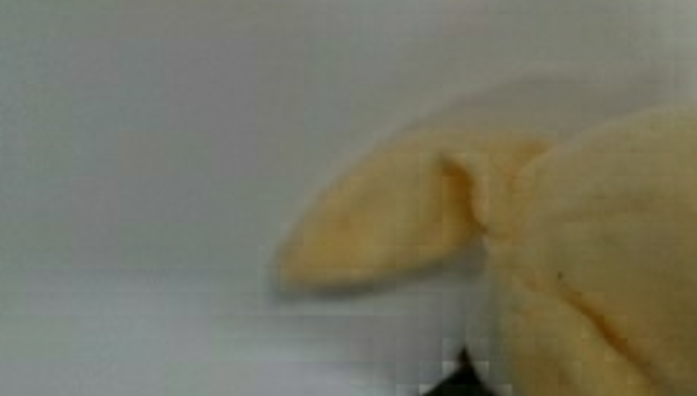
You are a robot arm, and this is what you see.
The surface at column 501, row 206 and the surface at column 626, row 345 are 1.3 inches apart.
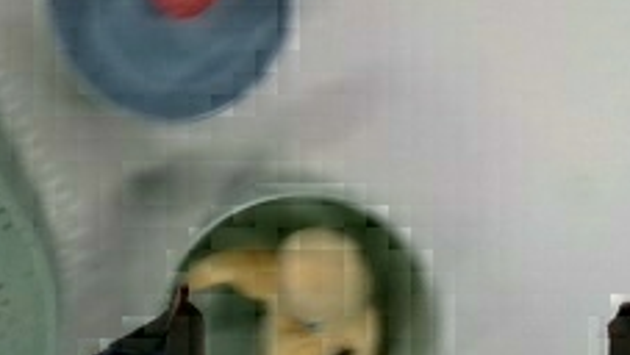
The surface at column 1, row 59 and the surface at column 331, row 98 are 6.7 inches apart.
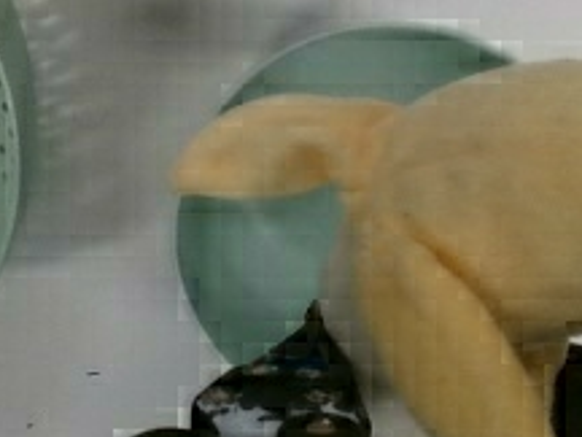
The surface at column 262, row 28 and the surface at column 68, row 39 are 3.1 inches apart.
